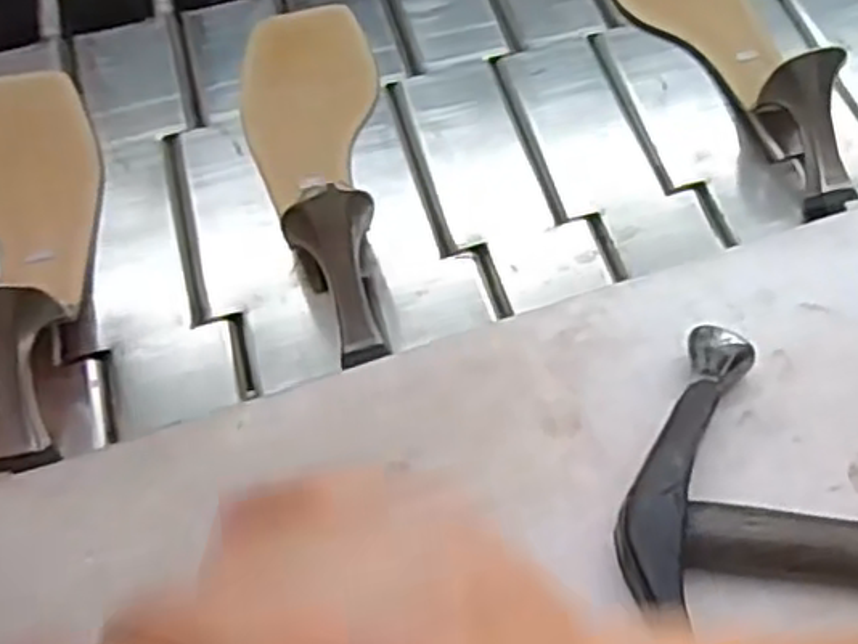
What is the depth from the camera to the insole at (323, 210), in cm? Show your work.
Edges: (328, 4), (344, 369)
Real size across the view ~ 19.4 cm
Size in pixels = sqrt((344 - 328)**2 + (369 - 4)**2) = 365 px
Focal length ~ 970 px
Distance from the camera = focal length * real size / size in pixels = 970 * 19.4 / 365 = 51.6 cm
